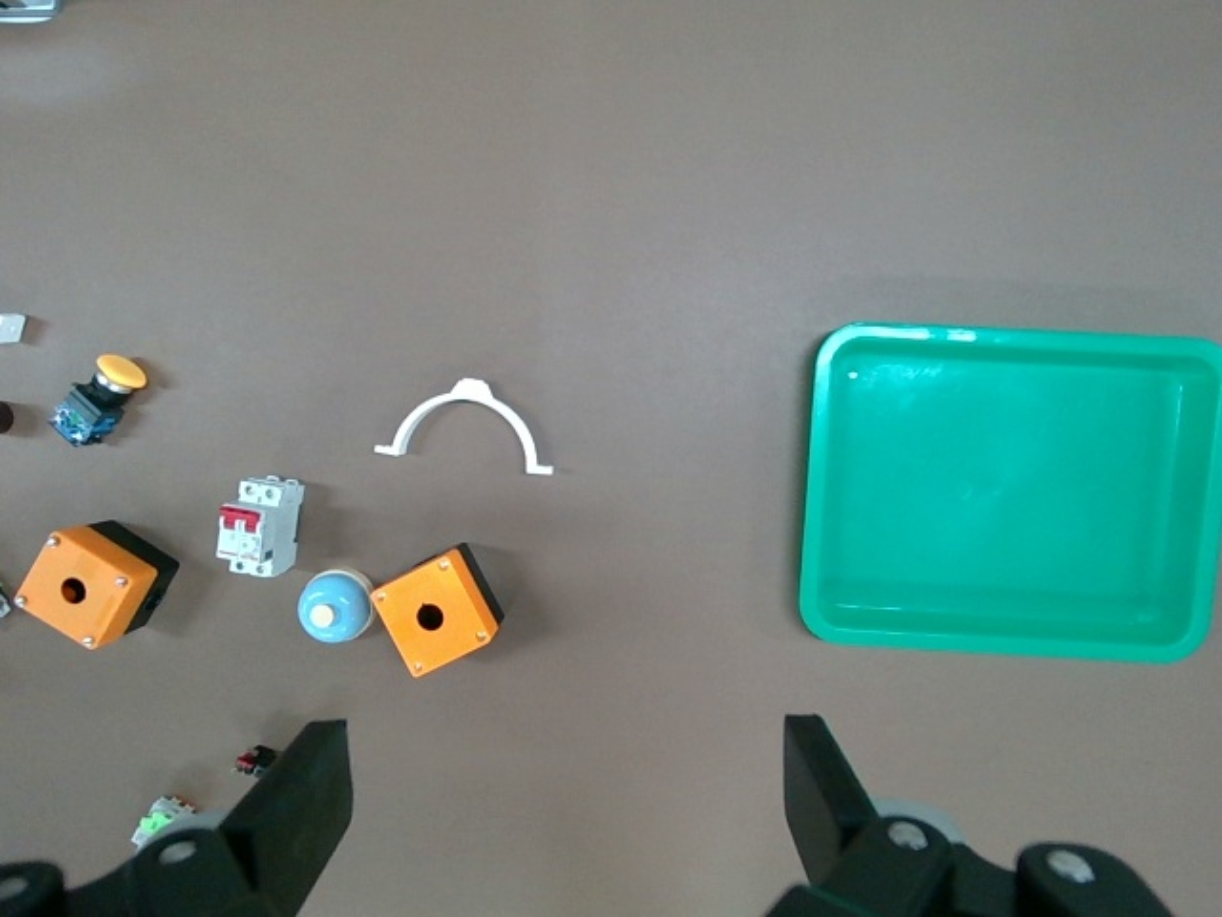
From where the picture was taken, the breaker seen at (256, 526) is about 23.0 inches away.
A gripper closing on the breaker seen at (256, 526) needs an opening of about 2.5 inches.
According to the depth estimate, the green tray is 24.4 inches from the camera.
